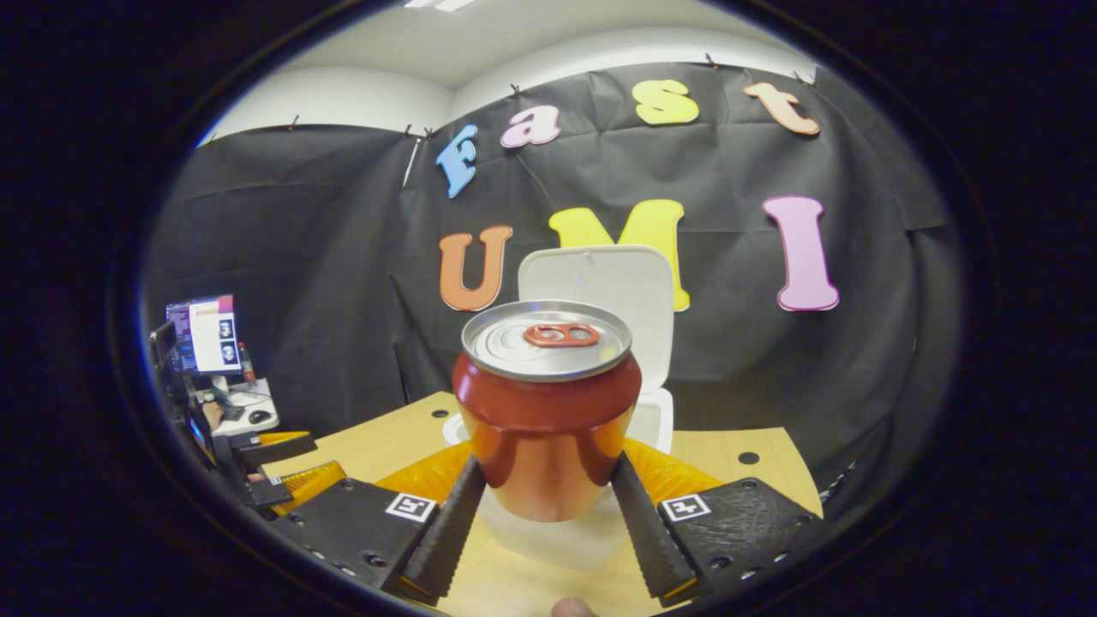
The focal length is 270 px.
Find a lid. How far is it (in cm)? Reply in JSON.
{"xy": [542, 339], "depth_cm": 8.8}
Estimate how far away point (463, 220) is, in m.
0.869
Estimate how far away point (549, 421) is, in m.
0.072
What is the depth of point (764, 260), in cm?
45.1
